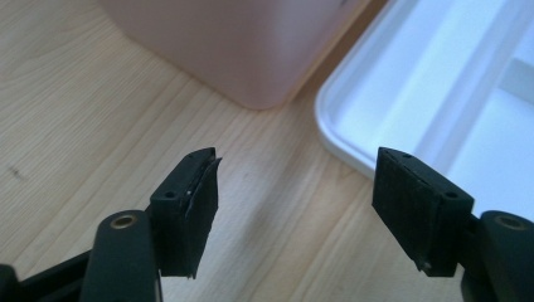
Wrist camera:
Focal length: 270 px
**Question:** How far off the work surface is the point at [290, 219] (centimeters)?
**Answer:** 0.0

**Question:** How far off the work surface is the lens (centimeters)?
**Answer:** 16.5

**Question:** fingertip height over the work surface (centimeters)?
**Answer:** 5.5

